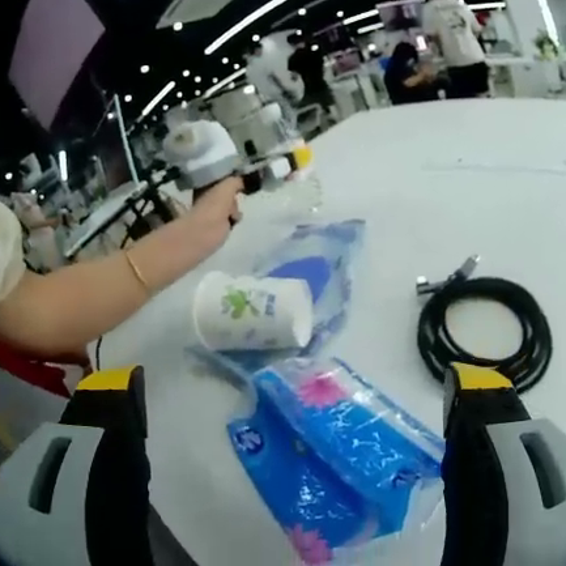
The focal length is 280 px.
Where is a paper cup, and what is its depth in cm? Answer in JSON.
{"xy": [251, 311], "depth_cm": 19.3}
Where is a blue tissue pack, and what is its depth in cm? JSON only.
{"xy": [332, 463], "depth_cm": 11.1}
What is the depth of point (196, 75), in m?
3.606
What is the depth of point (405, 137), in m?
0.560
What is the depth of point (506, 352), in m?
0.140
